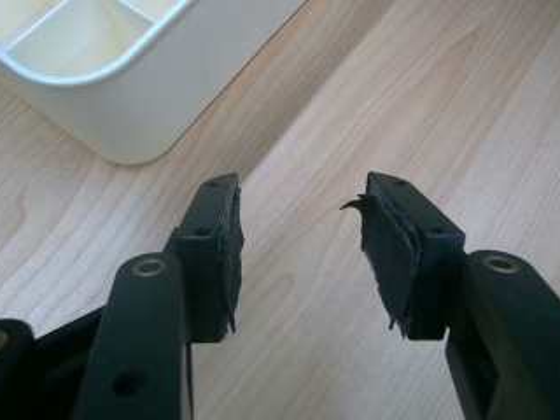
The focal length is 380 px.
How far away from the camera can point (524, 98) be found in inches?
8.70

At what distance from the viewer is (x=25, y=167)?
0.193m

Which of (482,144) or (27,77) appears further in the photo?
(482,144)

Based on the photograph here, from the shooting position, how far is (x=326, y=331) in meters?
0.174

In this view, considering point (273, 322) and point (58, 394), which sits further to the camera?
point (273, 322)

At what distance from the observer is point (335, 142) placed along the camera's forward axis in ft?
0.674

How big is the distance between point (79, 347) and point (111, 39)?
177 millimetres

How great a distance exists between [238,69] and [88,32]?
0.247ft

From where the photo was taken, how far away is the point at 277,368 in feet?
0.550

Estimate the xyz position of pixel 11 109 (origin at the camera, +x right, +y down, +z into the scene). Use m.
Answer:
(-0.145, -0.054, 0.203)

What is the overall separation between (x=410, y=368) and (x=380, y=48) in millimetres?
178

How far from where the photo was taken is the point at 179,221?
0.613ft

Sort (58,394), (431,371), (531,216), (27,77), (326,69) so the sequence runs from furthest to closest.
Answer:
(326,69)
(531,216)
(431,371)
(27,77)
(58,394)

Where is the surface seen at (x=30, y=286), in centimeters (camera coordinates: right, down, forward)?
(-11.6, 3.5, 17.4)

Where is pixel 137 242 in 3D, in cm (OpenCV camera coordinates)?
(-6.9, 1.6, 18.3)

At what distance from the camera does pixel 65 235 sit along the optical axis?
7.19 inches

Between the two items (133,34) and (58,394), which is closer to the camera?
(58,394)

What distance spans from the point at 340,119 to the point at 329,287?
0.302 ft

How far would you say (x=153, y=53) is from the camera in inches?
5.26

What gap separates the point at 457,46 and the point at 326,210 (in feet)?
0.449

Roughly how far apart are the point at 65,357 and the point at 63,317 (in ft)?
0.394

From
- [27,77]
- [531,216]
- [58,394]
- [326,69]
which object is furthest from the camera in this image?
[326,69]

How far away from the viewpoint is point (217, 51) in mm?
174
